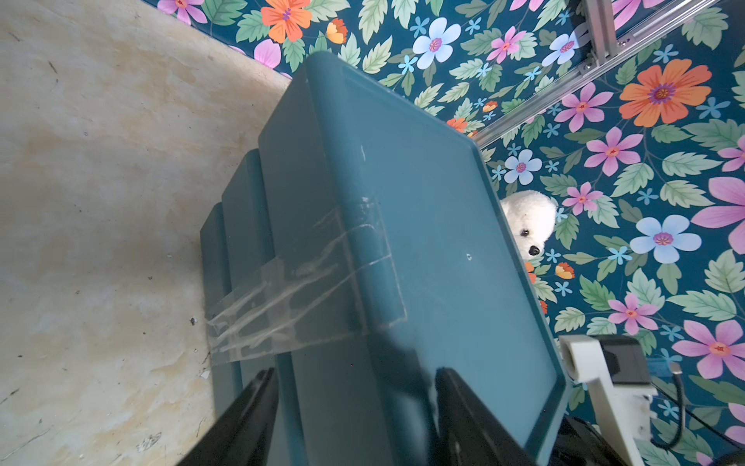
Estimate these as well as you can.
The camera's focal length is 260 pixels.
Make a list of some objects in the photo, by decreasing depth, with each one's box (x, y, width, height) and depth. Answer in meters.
white plush toy: [500, 190, 57, 71], 0.489 m
blue plastic drawer unit: [210, 53, 358, 413], 0.115 m

